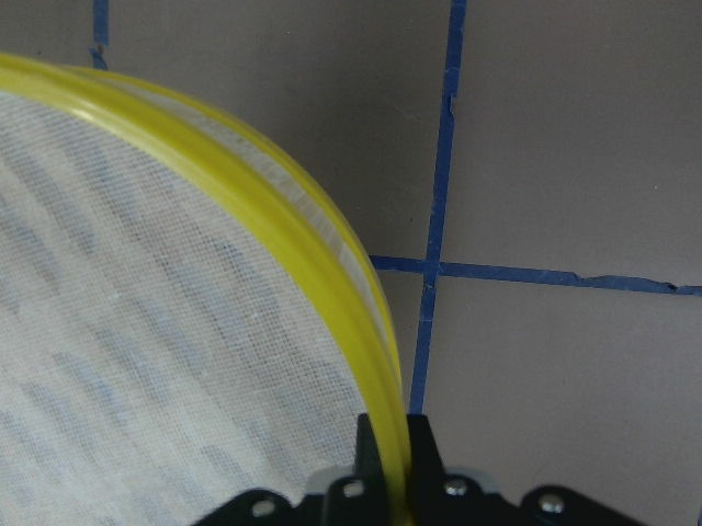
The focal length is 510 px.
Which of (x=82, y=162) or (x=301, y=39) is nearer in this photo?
(x=82, y=162)

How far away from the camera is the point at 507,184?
1.157 ft

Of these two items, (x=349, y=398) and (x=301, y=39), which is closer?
(x=349, y=398)

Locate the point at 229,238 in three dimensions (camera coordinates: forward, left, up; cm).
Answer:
(13.9, 3.3, 0.7)

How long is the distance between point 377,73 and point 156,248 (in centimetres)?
24.2

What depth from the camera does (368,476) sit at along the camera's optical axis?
0.399 ft

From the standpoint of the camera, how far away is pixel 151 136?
11.1 centimetres

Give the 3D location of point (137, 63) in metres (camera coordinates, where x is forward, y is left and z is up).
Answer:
(0.342, 0.145, 0.136)

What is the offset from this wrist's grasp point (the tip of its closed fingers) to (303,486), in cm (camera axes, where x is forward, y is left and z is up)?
(0.1, 2.8, -1.2)

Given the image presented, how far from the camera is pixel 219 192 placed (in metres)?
0.111

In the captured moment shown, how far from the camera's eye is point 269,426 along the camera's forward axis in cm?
15.6

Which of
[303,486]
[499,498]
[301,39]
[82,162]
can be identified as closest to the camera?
[499,498]

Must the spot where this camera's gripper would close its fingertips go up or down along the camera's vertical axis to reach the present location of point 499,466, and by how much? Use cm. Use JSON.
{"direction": "down", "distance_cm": 9.9}

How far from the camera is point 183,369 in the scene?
155 mm

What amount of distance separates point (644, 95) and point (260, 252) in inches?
12.51

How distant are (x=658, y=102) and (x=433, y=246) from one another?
0.582ft

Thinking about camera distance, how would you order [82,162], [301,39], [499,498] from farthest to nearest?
1. [301,39]
2. [82,162]
3. [499,498]

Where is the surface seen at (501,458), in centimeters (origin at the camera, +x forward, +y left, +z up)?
(39.3, -11.5, -15.0)

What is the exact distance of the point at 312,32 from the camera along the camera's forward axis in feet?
1.100

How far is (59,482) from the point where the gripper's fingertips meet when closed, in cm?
11.3

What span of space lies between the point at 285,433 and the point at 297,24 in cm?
27.6

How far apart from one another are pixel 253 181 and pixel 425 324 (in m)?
0.276

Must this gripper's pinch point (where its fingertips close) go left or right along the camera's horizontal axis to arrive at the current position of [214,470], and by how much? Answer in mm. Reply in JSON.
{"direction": "left", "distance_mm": 56}

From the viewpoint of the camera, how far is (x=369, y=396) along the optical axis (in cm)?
12.1

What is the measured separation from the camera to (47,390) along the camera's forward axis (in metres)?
0.162

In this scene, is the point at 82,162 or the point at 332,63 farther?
the point at 332,63

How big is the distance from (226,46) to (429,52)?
5.30 inches
